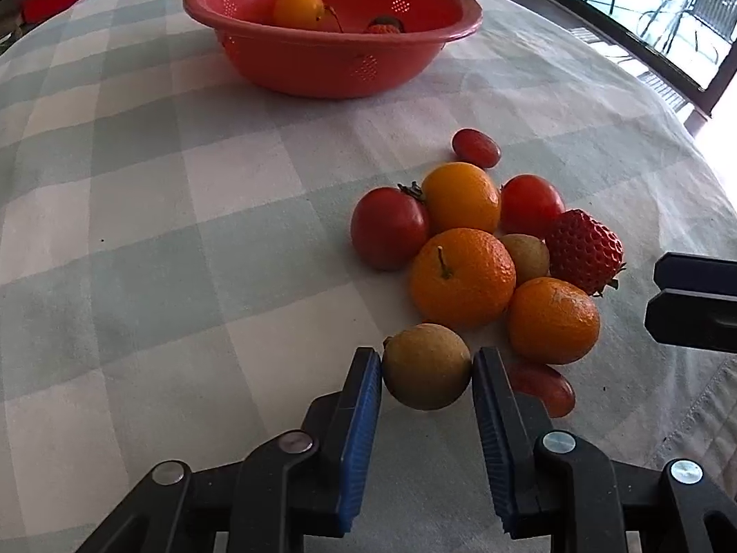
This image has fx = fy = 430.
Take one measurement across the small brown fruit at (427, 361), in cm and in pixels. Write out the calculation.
True size: about 2.6 cm
Opposite edges: (427, 323), (427, 410)
Size in pixels = 410 - 323 = 87 px
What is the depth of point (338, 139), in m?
0.23
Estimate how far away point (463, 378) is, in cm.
12.0
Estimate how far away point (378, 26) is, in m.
0.26
